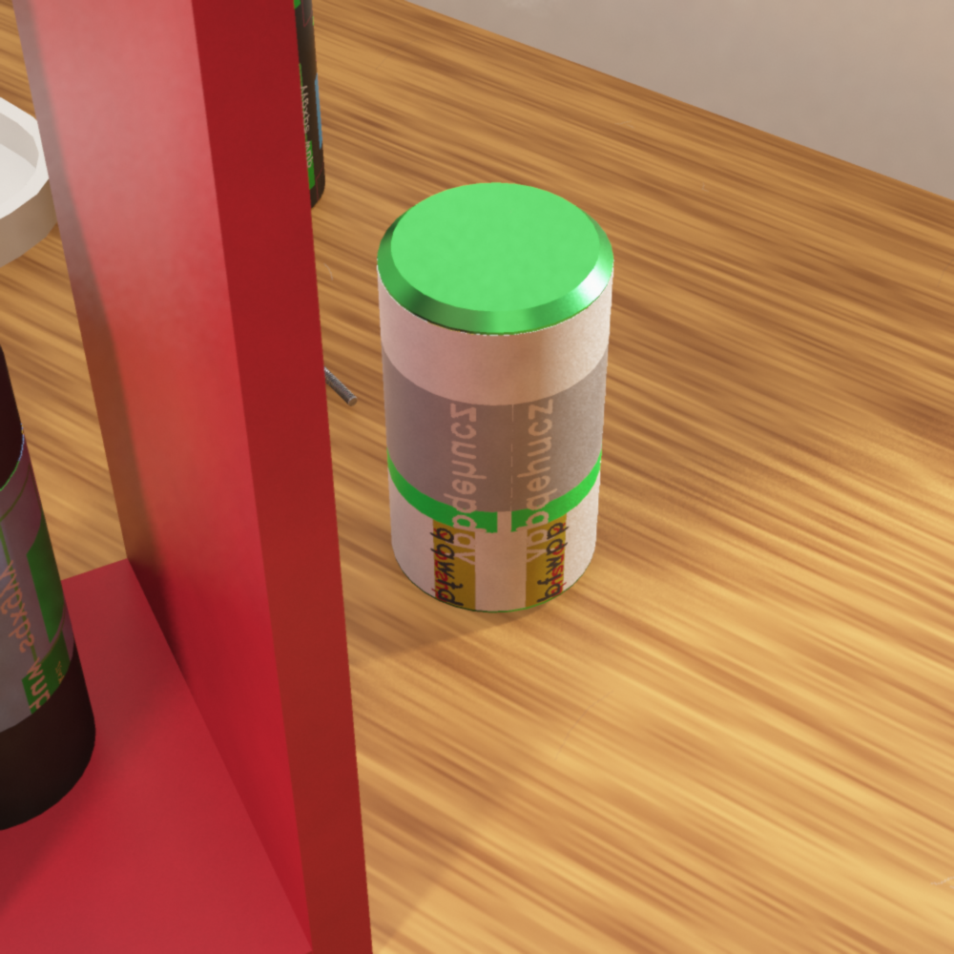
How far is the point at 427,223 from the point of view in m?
0.508

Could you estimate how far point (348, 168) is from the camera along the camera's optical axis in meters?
0.736

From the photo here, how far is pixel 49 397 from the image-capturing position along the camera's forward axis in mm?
638

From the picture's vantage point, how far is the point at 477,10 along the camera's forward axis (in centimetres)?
87.9

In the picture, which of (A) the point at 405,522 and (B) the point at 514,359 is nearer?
(B) the point at 514,359

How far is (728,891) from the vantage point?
496mm

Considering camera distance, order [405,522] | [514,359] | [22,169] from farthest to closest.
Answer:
1. [22,169]
2. [405,522]
3. [514,359]

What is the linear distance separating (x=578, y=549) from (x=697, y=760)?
0.076 m

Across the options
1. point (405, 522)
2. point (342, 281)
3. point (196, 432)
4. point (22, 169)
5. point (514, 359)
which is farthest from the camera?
point (22, 169)

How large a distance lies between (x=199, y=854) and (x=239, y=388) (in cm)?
19.9

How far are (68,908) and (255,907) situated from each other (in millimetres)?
49

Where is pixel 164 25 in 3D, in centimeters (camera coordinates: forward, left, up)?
(29.2, 5.0, 7.3)

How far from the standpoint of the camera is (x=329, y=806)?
42.5cm

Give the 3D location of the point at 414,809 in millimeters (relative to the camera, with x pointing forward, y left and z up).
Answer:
(515, 18, -95)

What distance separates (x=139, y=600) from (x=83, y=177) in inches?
6.86

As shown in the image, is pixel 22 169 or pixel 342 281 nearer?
pixel 342 281

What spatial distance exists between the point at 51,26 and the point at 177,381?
0.082 m

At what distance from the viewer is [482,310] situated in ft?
1.579

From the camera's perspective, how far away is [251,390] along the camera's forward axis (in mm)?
328

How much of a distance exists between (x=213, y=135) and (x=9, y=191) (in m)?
0.459

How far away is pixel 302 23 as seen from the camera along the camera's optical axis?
655 mm

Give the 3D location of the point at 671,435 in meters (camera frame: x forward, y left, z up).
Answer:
(0.624, -0.067, 0.014)
